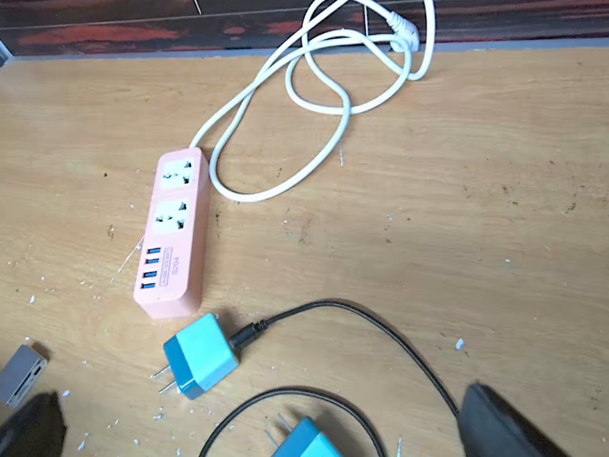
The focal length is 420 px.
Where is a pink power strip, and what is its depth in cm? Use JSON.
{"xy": [167, 292], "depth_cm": 34.4}
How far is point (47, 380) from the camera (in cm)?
35.7
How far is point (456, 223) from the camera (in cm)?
34.5
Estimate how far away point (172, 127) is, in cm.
51.7
